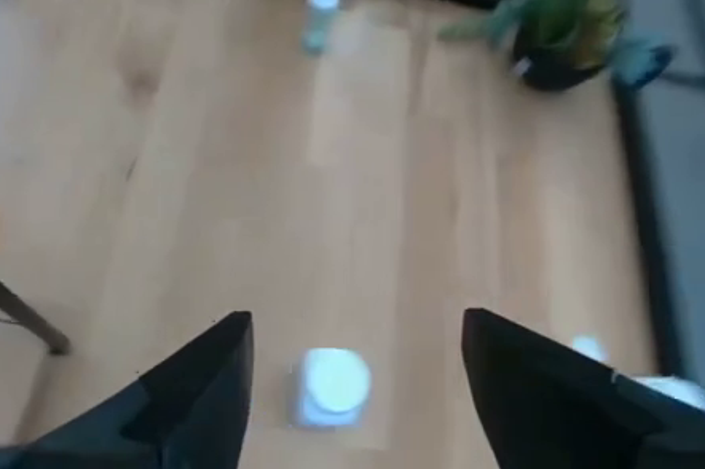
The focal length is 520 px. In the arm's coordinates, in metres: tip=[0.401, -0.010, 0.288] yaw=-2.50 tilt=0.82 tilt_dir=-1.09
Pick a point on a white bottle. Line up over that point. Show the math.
White bottle: at (330, 388)
Spot straight below the gripper: (264, 451)
Offset right in the image ≈ 0.033 m
Offset up in the image ≈ 0.030 m
Image right, in the arm's axes = (cos(yaw), sin(yaw)) = (cos(-2.50), sin(-2.50)) = (-0.801, -0.598)
Image up, in the arm's axes = (-sin(yaw), cos(yaw)) = (0.598, -0.801)
Move = offset right × image right + offset up × image up = 0.033 × (-0.801, -0.598) + 0.030 × (0.598, -0.801) = (-0.008, -0.044) m
Target = tip + move = (0.401, -0.010) + (-0.008, -0.044) = (0.393, -0.054) m
Distance to move = √((-0.008)² + (-0.044)²) = 0.045 m
Lined up before moving (within 0.02 m)? 0.045 ≥ 0.02, so no
